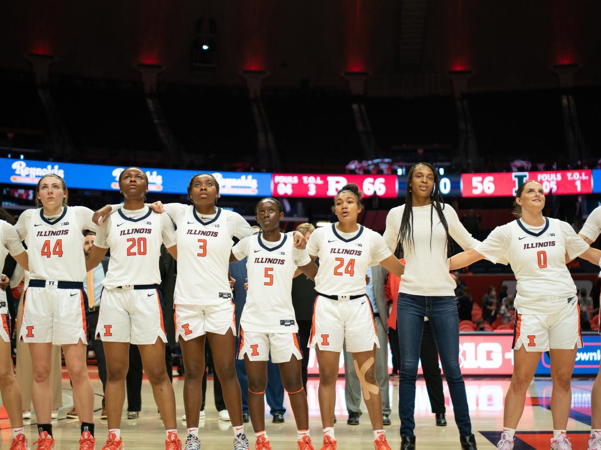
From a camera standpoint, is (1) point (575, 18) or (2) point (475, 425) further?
(1) point (575, 18)

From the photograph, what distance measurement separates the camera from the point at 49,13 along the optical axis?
22.0 metres

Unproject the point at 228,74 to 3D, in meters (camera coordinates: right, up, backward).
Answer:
(-2.89, 6.08, -26.67)

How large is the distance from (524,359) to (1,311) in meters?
3.80

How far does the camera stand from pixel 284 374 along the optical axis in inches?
185

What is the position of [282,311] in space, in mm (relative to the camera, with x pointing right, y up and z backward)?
(-126, -624, -4726)

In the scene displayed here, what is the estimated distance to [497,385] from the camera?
8.86 m

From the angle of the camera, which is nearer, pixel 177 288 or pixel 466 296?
pixel 177 288

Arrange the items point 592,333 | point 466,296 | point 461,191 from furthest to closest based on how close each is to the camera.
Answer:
1. point 461,191
2. point 466,296
3. point 592,333

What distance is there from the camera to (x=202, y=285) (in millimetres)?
4678

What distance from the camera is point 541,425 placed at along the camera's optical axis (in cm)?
586

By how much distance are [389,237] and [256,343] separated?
4.17 feet

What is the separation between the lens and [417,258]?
4786 mm

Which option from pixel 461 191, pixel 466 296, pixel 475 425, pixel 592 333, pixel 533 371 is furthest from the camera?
pixel 461 191

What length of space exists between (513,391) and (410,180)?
168 cm

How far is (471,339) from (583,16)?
59.1 feet

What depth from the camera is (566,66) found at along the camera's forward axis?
25342mm

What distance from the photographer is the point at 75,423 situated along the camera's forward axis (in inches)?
245

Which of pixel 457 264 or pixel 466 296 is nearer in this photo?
pixel 457 264

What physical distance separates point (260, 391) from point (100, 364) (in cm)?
262

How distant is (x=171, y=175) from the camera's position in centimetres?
2127

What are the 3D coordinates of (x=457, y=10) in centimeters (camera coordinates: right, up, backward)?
(529, 725, -2217)

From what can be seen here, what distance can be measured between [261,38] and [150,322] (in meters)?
20.7
